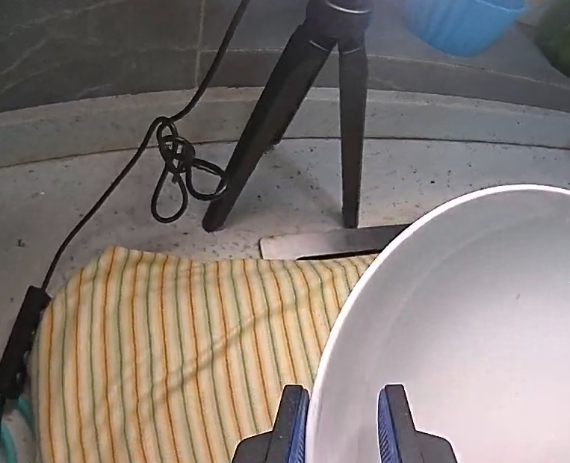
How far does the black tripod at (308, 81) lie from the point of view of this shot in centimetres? 24.0
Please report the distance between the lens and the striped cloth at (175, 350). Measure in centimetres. 24.6
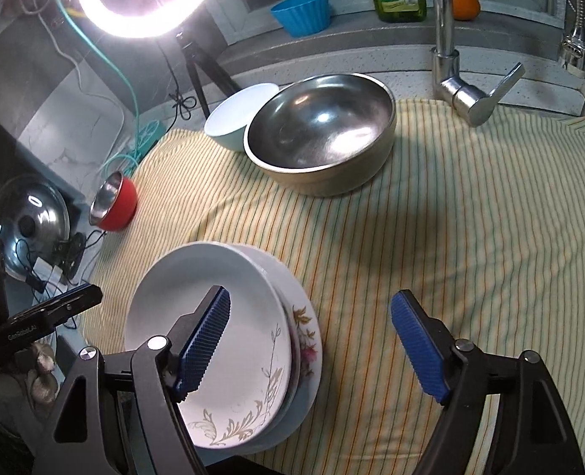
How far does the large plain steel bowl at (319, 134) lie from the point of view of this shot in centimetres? 26.0
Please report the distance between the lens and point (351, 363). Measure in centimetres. 18.8
